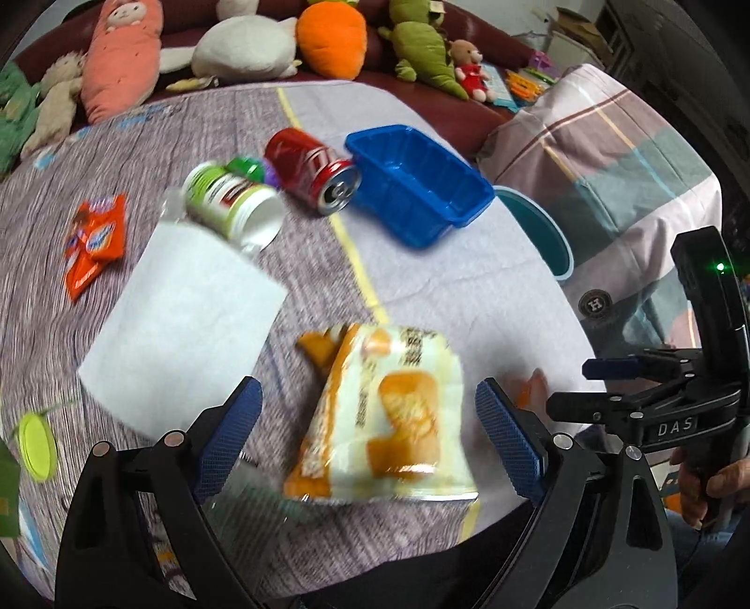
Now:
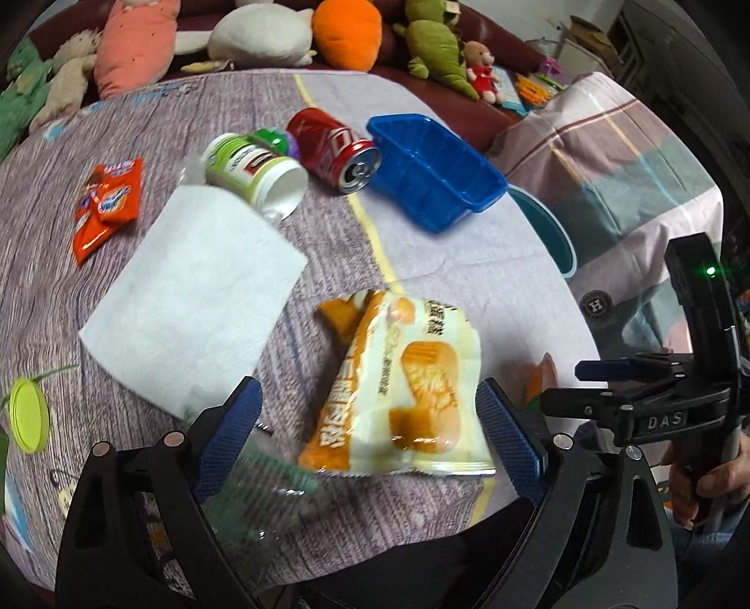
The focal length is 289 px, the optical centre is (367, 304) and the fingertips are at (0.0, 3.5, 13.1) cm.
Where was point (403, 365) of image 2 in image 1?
[381, 396]
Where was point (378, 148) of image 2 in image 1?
[356, 166]
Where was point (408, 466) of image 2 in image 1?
[388, 494]
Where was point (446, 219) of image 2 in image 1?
[429, 235]
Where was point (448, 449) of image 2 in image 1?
[428, 476]
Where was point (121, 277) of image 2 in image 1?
[112, 316]
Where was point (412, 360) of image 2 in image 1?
[390, 390]
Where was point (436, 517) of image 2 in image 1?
[423, 535]
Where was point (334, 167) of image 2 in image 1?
[313, 189]
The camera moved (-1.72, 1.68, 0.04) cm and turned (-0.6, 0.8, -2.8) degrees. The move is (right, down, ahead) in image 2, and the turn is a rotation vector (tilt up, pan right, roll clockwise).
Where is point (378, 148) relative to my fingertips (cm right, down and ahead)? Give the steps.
In image 1: (356, 166)
Lens distortion: too large to triangulate
Depth ≈ 24.0 cm
Right of the camera ≈ 1.0 cm
Down from the camera ≈ -14.5 cm
Offset = (right, down, depth) − fingertips = (1.0, -14.5, 24.0) − (0.0, 3.5, 13.1) = (1.0, -18.0, 10.9) cm
Between the fingers? no
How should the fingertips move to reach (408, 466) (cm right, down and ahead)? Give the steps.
In image 1: (388, 494)
Lens distortion: too large to triangulate
Depth ≈ 13.2 cm
Right of the camera ≈ 2.2 cm
Down from the camera ≈ 8.5 cm
Offset = (right, down, depth) − fingertips = (2.2, 8.5, 13.2) − (0.0, 3.5, 13.1) = (2.2, 5.0, 0.1) cm
Between the fingers? no
